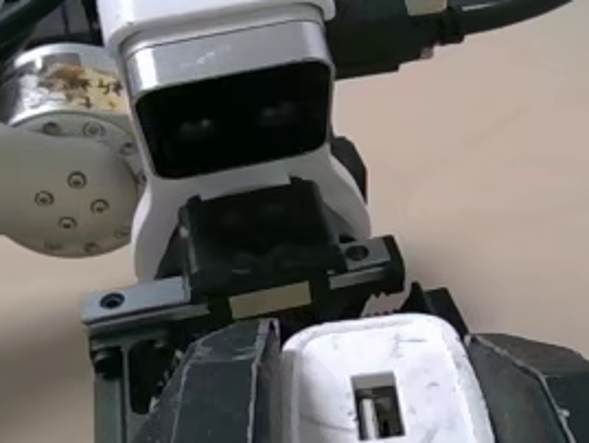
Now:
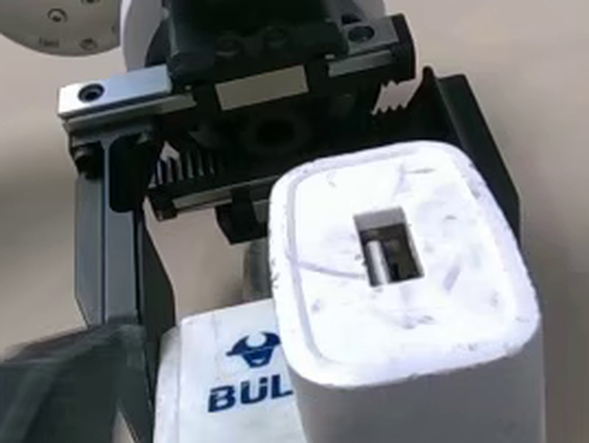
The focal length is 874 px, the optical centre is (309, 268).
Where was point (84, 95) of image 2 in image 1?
[105, 303]
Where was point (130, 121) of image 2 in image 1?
[147, 327]
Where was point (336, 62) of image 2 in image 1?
[335, 277]
